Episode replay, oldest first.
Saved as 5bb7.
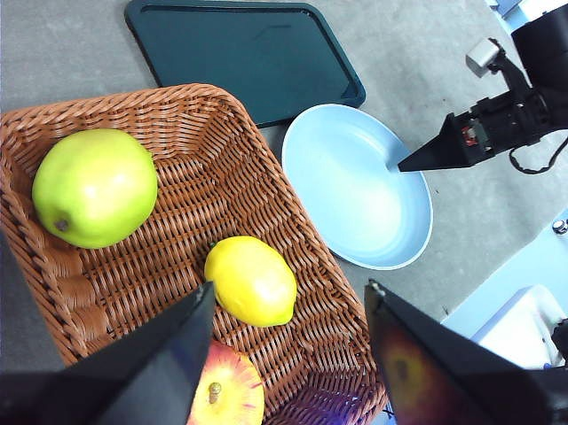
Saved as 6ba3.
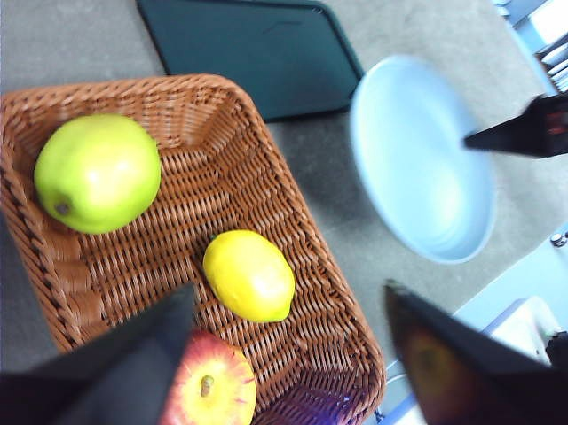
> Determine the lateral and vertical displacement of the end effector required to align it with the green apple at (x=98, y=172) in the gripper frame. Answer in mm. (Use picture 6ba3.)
left: 115 millimeters / up: 9 millimeters
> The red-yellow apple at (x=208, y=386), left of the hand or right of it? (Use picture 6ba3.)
left
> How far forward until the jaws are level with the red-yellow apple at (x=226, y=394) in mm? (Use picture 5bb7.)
approximately 69 millimeters
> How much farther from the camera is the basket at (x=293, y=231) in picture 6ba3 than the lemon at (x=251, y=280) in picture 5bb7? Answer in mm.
49 millimeters
